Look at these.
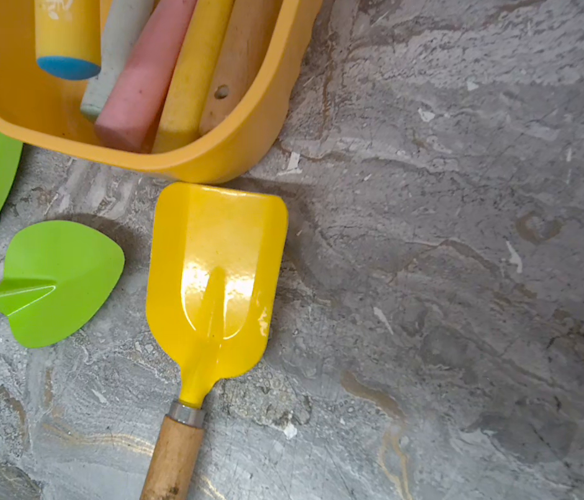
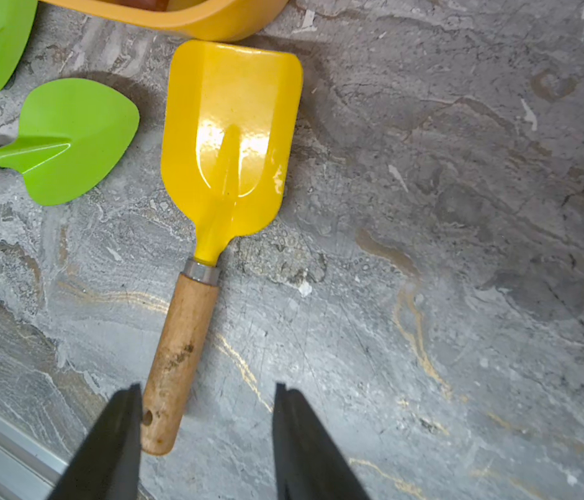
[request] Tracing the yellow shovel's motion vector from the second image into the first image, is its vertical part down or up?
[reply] down
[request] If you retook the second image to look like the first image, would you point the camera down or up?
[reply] up
